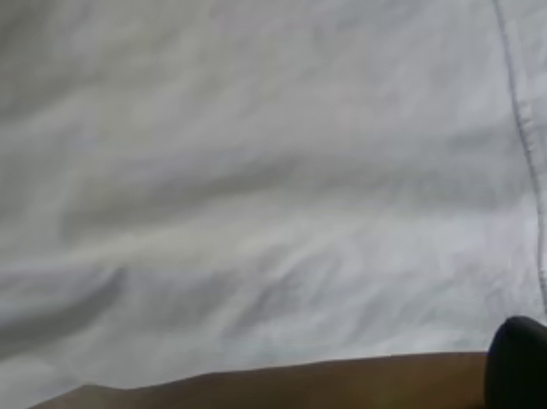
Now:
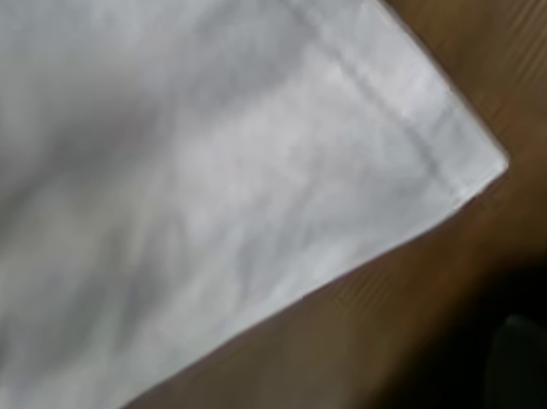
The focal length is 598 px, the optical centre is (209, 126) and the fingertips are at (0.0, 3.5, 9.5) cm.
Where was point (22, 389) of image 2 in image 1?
[120, 332]
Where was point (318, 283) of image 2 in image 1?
[414, 351]
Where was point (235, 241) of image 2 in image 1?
[370, 293]
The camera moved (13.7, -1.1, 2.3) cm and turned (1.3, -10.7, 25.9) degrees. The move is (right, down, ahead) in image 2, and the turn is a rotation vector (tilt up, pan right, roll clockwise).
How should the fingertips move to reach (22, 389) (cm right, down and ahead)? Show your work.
In image 1: (120, 332)
Lens distortion: small
Without the rotation = (120, 332) rotated by (-1.3, 10.7, -25.9) degrees = (331, 341)
Disparity in x = 331 − 22 = 309 px
Pixels from centre = 331 − 209 = 122 px
Depth = (focal length × move right − pixels from centre × move ahead) / disparity = (598 × 13.7 − 122 × 2.3) / 309 = (8192.6 − 280.6) / 309 = 7912 / 309 = 25.6 cm
Right of the camera ≈ -8.1 cm
Down from the camera ≈ 11.4 cm
From the fingertips = (right, down, depth) − fingertips = (-8.1, 11.4, 25.6) − (0.0, 3.5, 9.5) = (-8.1, 7.9, 16.1) cm
Is that point where the fingertips would close? no
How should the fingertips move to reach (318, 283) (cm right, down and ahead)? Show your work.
In image 1: (414, 351)
Lens distortion: small
Without the rotation = (414, 351) rotated by (-1.3, 10.7, -25.9) degrees = (641, 239)
Disparity in x = 641 − 318 = 323 px
Pixels from centre = 641 − 209 = 432 px
Depth = (focal length × move right − pixels from centre × move ahead) / disparity = (598 × 13.7 − 432 × 2.3) / 323 = (8192.6 − 993.6) / 323 = 7199 / 323 = 22.3 cm
Right of the camera = (x − centre x) × depth / focal length = (318 − 209) × 22.3 / 598 = 4.1 cm
Down from the camera = (y − centre y) × depth / focal length = (283 − 126) × 22.3 / 598 = 5.9 cm
From the fingertips = (right, down, depth) − fingertips = (4.1, 5.9, 22.3) − (0.0, 3.5, 9.5) = (4.1, 2.4, 12.8) cm
Is that point where the fingertips would close? no
